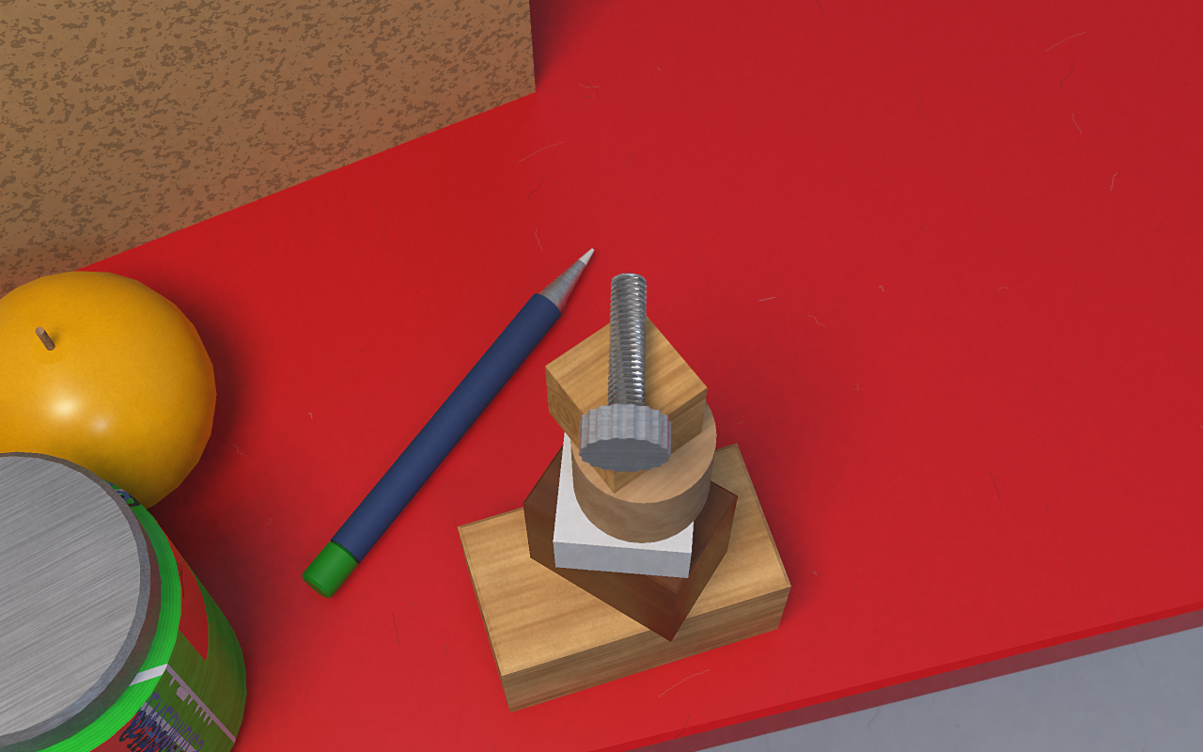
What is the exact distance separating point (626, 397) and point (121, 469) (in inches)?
7.63

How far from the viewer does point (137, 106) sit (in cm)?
50.9

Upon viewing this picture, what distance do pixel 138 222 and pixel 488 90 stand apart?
12.6 cm

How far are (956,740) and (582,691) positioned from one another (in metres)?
1.006

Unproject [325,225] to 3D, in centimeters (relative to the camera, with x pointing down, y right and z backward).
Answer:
(-5.1, -9.4, -57.4)

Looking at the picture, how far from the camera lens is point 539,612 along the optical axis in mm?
470

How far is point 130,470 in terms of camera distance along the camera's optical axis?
0.484 metres

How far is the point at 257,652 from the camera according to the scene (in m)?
0.512

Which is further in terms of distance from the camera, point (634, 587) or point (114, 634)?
point (634, 587)

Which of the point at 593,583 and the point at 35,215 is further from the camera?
the point at 35,215

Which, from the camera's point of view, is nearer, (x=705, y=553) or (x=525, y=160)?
(x=705, y=553)

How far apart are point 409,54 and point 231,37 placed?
66mm

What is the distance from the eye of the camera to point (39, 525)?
0.413 m

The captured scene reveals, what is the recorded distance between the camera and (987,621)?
1.689ft

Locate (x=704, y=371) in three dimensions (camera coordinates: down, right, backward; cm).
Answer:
(-0.1, 3.4, -55.1)

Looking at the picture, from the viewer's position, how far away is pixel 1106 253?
56.8 centimetres

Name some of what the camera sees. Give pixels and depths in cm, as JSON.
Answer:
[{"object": "bolt", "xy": [625, 415], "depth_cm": 34.5}]

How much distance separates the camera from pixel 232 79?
51.8cm
